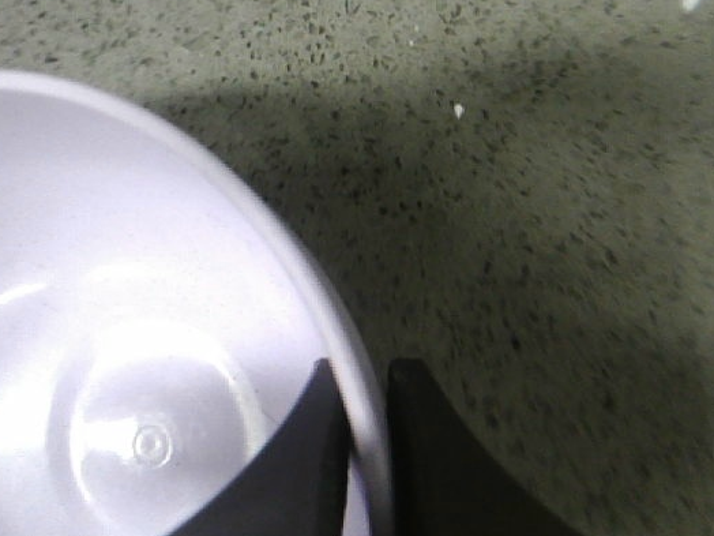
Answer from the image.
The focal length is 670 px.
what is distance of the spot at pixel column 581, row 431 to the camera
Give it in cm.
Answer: 17.3 cm
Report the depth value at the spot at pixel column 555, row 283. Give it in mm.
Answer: 176 mm
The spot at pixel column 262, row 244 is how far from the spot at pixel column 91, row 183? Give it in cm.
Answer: 3.9 cm
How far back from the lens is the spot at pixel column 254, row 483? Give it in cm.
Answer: 7.9 cm
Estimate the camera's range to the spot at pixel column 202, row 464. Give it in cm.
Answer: 15.9 cm
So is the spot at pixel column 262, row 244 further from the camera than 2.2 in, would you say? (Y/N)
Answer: Y
